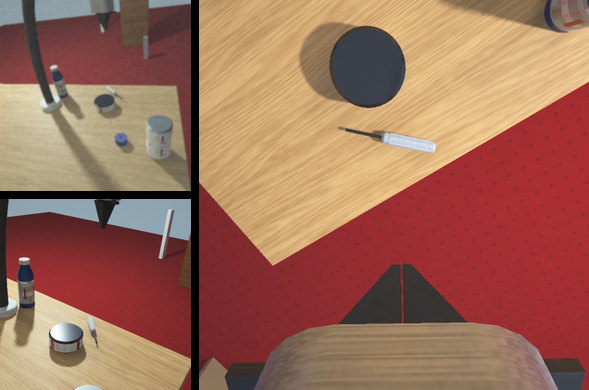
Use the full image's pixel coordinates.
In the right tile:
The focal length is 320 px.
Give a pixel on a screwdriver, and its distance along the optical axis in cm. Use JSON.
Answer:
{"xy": [401, 140], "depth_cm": 40.3}

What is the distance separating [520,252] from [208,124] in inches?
46.09

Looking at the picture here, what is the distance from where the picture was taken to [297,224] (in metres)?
0.47

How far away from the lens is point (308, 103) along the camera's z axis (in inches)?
15.94

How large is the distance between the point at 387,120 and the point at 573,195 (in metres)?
1.02

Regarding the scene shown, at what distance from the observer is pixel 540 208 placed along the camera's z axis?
1204mm

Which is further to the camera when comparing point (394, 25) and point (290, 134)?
point (290, 134)

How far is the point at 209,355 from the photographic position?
1.52m

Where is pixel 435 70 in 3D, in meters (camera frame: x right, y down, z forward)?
(0.049, -0.149, 0.387)

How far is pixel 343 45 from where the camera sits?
0.35 metres

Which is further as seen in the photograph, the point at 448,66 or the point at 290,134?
the point at 290,134

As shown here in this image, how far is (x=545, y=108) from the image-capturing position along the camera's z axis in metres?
1.07

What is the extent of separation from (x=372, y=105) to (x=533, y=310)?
1316 mm

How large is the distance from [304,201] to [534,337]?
1368mm

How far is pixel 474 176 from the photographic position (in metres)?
1.17

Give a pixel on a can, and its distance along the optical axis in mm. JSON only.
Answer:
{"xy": [367, 67], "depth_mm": 355}

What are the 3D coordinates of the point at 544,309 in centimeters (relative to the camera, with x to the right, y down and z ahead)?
(63.8, 48.3, 136.5)

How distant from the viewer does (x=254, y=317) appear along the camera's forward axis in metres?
1.43
